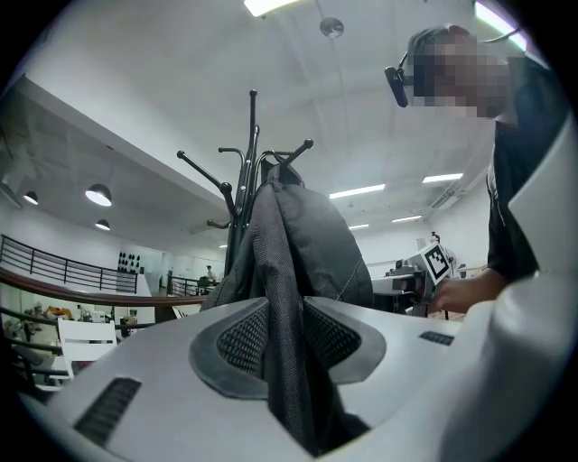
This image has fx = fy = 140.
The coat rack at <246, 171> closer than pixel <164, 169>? Yep
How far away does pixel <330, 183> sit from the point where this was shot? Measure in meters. 3.65 m.
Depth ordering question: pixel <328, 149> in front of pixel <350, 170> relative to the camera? Yep
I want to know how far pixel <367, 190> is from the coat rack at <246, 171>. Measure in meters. Roughly 3.02 m.
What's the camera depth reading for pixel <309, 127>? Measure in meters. 2.22 m, roughly.
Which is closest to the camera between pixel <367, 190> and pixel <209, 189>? I'd say pixel <209, 189>.
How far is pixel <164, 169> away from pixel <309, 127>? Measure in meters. It's about 2.45 m.
